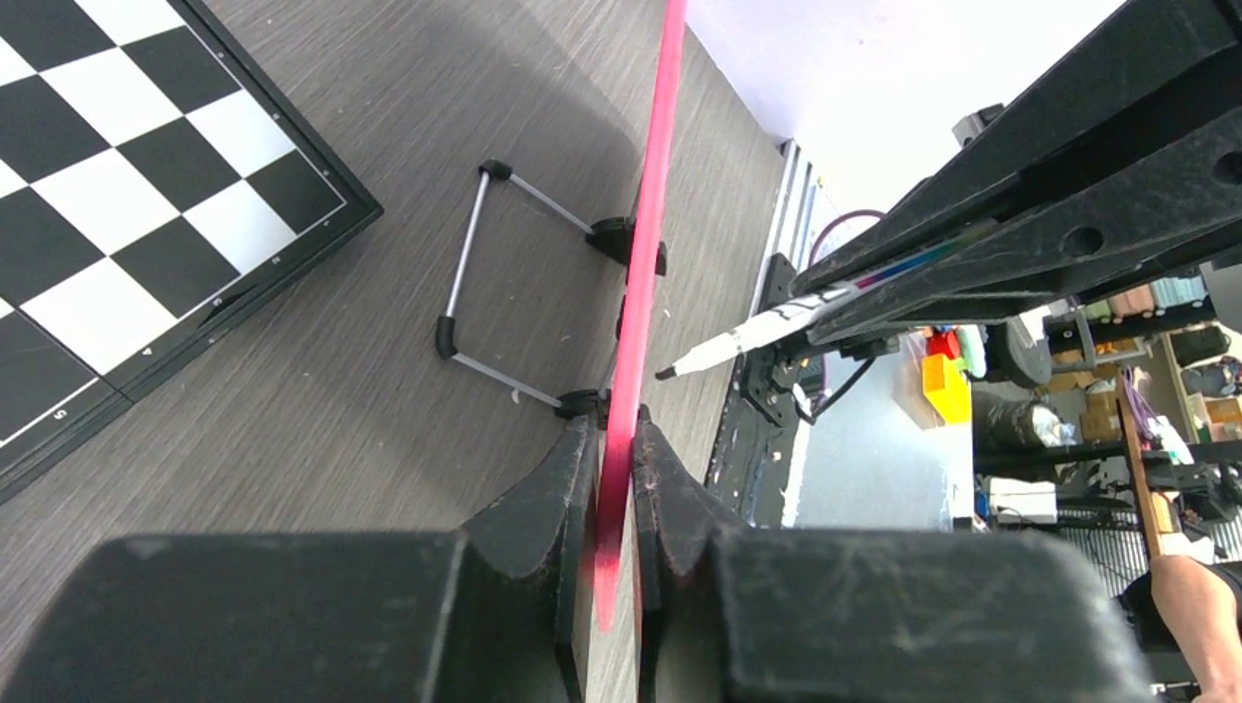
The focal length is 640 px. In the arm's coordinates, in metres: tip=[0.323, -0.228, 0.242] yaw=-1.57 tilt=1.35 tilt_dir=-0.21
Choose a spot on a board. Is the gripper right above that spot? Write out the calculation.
Board: pixel (179, 194)
Spot straight below the gripper: (295, 523)
Gap right in the picture ≈ -0.083 m
Gap up in the picture ≈ 0.137 m
Picture right, in the arm's axes = (cos(yaw), sin(yaw)) = (cos(-1.57), sin(-1.57)) = (0.001, -1.000)
Picture up, in the arm's axes = (-sin(yaw), cos(yaw)) = (1.000, 0.001)
Move = gap right × picture right + gap up × picture up = -0.083 × (0.001, -1.000) + 0.137 × (1.000, 0.001) = (0.137, 0.083) m
New position = tip + move = (0.323, -0.228) + (0.137, 0.083) = (0.460, -0.145) m
Length of the move = √(0.137² + 0.083²) = 0.160 m
Lined up (within 0.02 m)? 0.160 ≥ 0.02, so no
